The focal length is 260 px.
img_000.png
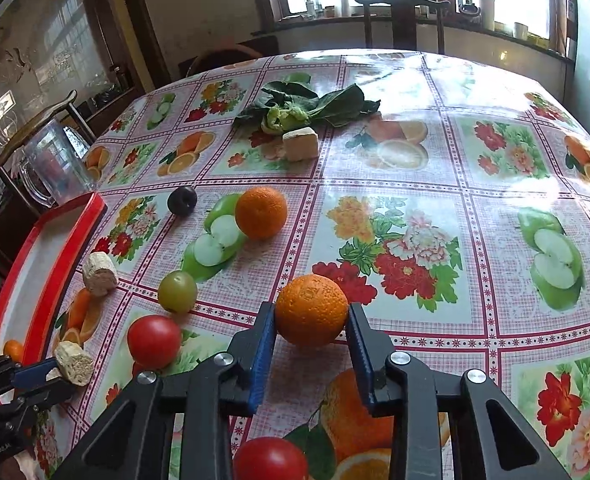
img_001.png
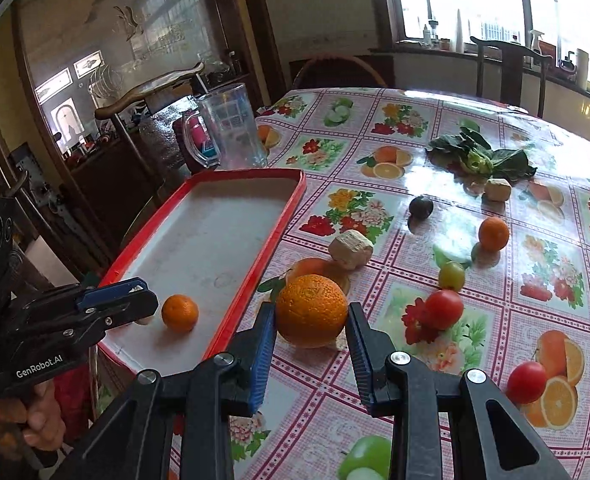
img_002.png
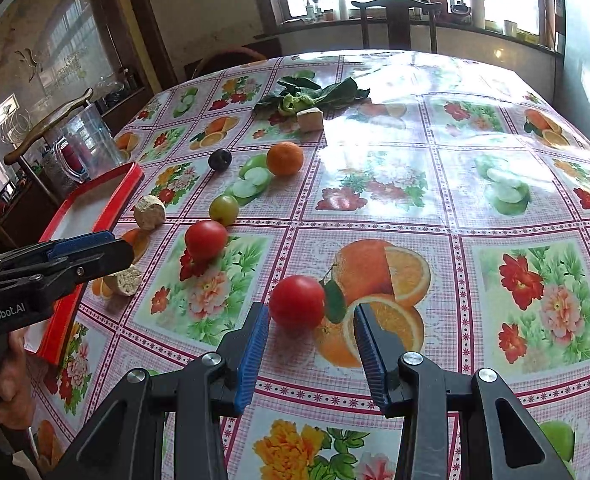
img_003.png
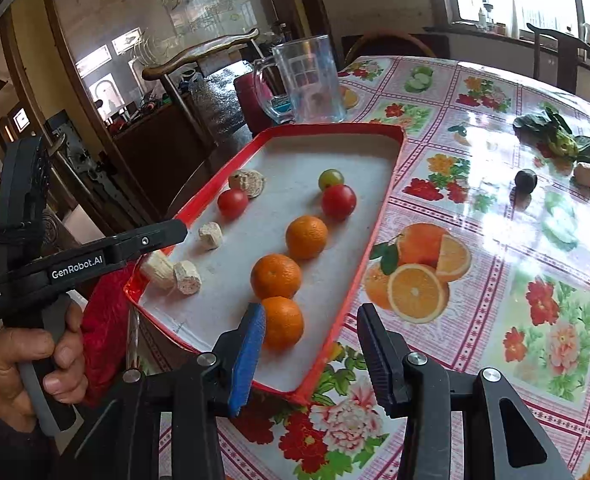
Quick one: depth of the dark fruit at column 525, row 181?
~17.8 cm
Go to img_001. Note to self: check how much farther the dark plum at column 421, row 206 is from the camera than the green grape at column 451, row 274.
~6.9 cm
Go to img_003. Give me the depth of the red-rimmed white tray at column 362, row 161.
~28.8 cm
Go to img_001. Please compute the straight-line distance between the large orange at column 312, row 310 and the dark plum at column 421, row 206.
~20.9 cm
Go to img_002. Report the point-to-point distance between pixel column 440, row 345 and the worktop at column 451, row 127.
~25.2 cm
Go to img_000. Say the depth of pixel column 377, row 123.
~24.3 cm
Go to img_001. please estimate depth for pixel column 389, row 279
~22.4 cm
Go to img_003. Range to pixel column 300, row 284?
~20.0 cm
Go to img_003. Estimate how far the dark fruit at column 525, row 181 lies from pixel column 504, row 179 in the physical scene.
~3.1 cm
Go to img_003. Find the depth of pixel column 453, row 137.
~28.1 cm
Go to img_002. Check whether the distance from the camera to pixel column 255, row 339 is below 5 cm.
No
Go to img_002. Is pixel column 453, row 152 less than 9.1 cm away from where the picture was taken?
No
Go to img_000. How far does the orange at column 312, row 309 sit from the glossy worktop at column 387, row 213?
~10.0 cm
